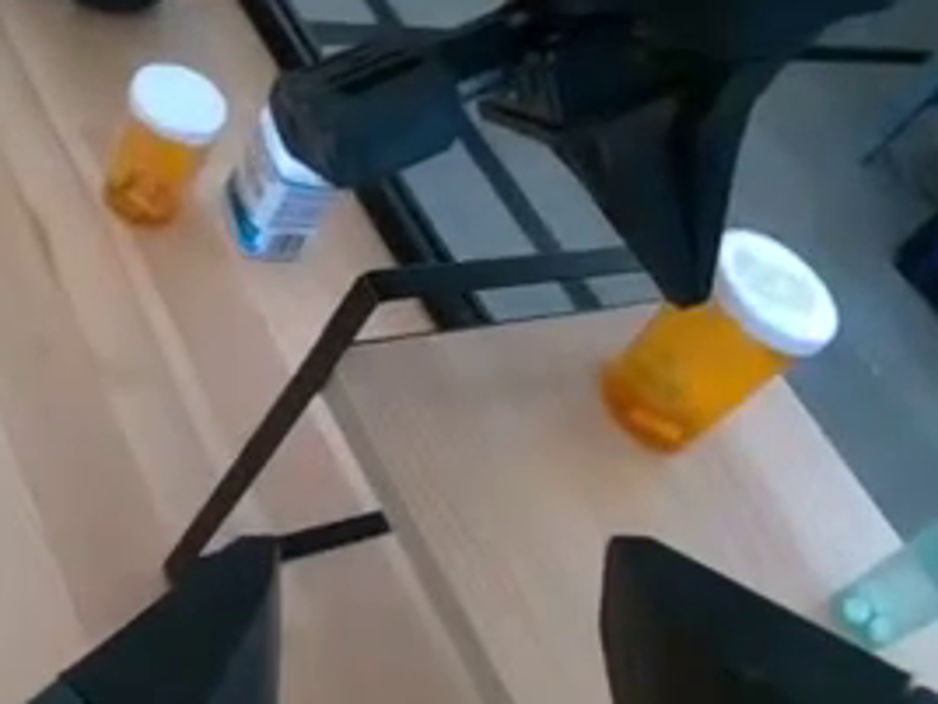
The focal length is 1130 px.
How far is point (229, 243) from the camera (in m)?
0.57
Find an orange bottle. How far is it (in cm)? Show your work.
Location: (715, 348)
Edges: (632, 433), (803, 262)
Apparent size = √((803 - 632)² + (433 - 262)²) = 242 px
True size ≈ 7.7 cm
Depth = focal length · true size / apparent size = 1130 · 7.7 / 242 = 36.0 cm
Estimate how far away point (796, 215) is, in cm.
276.6
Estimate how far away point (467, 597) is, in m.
0.31
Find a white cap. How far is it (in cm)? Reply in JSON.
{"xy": [778, 299], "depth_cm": 35.0}
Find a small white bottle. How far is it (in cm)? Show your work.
Location: (278, 194)
Edges: (237, 172), (324, 215)
Apparent size = √((324 - 237)² + (215 - 172)²) = 97 px
True size ≈ 4.8 cm
Depth = focal length · true size / apparent size = 1130 · 4.8 / 97 = 55.9 cm
